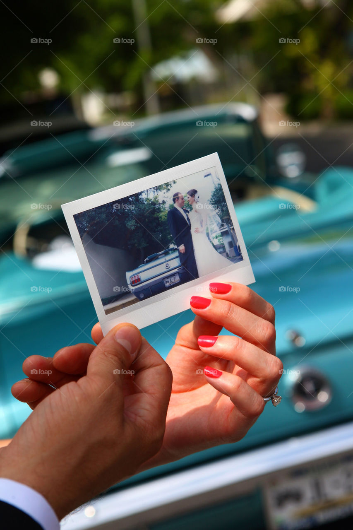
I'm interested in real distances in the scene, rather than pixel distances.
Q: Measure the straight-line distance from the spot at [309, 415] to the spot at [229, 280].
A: 0.197 metres
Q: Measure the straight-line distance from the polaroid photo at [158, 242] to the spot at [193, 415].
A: 0.127 metres
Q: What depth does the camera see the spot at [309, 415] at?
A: 0.649 metres
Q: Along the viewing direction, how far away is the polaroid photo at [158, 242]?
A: 0.504 metres
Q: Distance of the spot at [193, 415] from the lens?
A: 0.536 metres
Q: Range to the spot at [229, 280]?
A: 0.511 metres
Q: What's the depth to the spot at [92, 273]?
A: 0.490 metres
